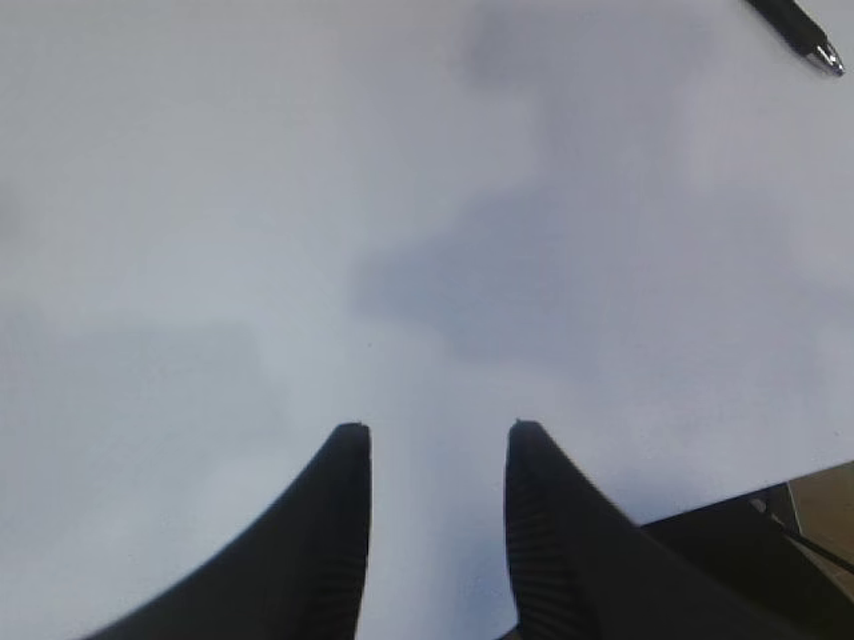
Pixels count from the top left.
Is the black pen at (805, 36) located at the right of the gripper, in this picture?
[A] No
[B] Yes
B
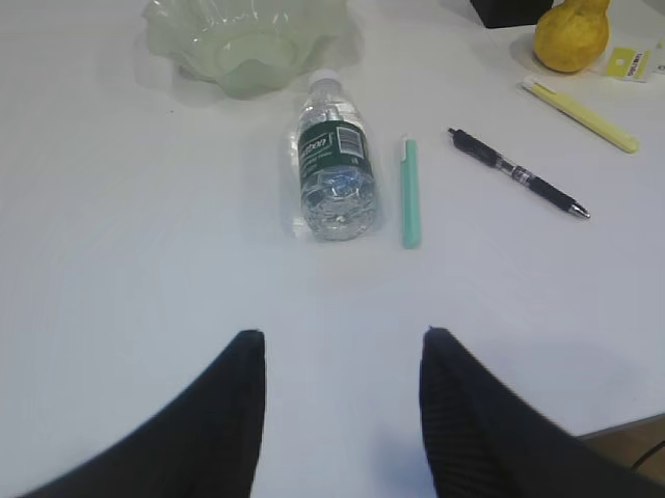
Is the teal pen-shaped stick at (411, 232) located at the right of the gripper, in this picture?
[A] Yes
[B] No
A
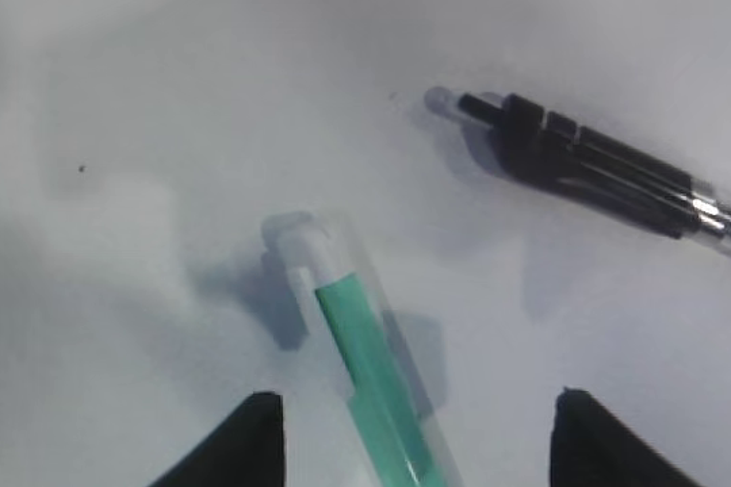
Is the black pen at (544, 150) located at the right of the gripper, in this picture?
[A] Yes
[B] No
A
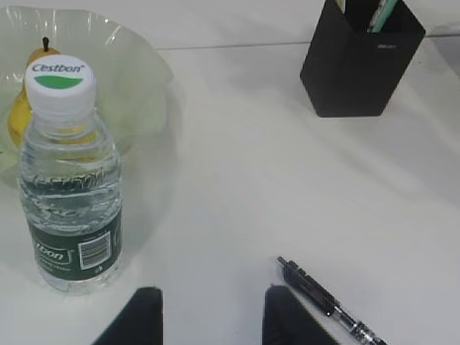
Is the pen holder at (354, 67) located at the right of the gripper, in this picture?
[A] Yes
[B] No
A
